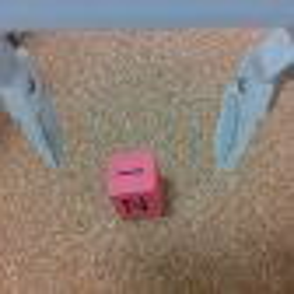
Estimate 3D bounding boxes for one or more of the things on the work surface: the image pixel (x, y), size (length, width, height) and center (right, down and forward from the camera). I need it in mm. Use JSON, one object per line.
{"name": "pink cube", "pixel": [134, 180], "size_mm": [36, 36, 36], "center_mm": [-6, 29, 274]}

